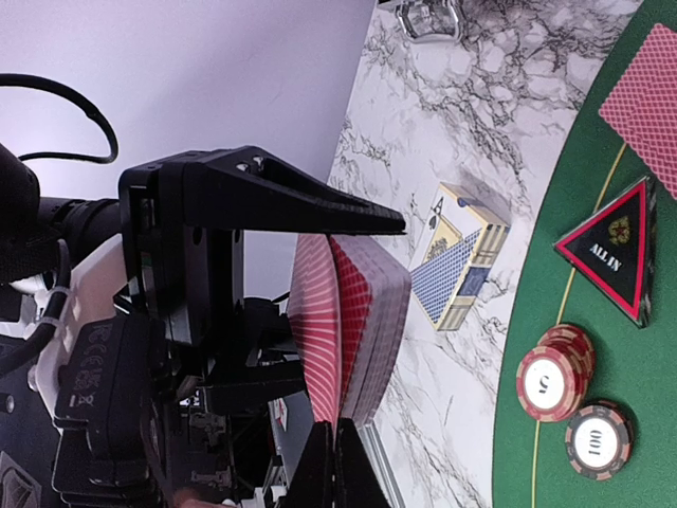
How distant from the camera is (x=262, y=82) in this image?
1.657 feet

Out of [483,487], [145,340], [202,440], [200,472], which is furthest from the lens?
[202,440]

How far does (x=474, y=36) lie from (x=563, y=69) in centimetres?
10.4

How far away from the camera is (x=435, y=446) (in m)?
0.27

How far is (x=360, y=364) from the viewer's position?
0.10 m

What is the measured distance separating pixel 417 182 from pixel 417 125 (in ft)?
0.19

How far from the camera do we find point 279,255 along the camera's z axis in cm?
72.4

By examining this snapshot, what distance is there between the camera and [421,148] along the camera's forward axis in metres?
0.32

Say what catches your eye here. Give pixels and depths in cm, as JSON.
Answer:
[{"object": "card box", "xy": [460, 270], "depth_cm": 23.2}]

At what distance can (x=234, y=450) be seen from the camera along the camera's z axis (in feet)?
9.29

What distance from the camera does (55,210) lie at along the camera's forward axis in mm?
141

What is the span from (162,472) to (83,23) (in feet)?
1.90

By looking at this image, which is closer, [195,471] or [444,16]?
[444,16]

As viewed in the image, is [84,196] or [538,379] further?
[84,196]

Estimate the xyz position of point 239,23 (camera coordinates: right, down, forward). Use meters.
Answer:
(-0.129, -0.325, 0.443)

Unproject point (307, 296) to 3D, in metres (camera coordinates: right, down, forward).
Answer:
(-0.009, 0.019, 0.152)

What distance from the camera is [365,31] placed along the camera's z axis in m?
0.49

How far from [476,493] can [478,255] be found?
0.566 feet
